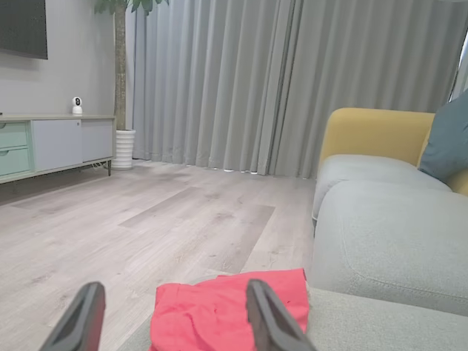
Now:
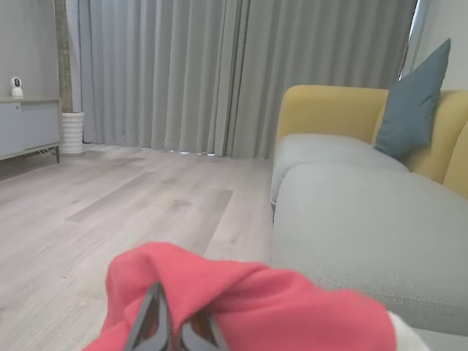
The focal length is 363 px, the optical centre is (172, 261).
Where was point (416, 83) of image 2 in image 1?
[461, 107]
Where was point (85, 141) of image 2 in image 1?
[134, 157]
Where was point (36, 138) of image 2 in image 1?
[93, 151]
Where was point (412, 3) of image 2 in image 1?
[462, 31]
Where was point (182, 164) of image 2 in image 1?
[226, 180]
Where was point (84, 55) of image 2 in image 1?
[138, 78]
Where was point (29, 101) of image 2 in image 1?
[89, 119]
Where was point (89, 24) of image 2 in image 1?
[144, 49]
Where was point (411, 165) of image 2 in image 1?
[454, 186]
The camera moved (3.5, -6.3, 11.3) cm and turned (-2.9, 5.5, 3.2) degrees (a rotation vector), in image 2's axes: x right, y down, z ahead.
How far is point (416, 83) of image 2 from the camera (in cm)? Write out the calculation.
In image 1: (461, 107)
Lens distortion: too large to triangulate
Depth ≈ 160.5 cm
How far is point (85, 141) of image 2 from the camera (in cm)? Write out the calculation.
In image 1: (134, 157)
Lens distortion: small
With the camera's turn undone = (134, 157) rotated by (2.9, -5.5, -3.2) degrees = (91, 138)
Shift in x = 91 − 85 = 6 px, too small to triangulate
Depth ≈ 402.2 cm
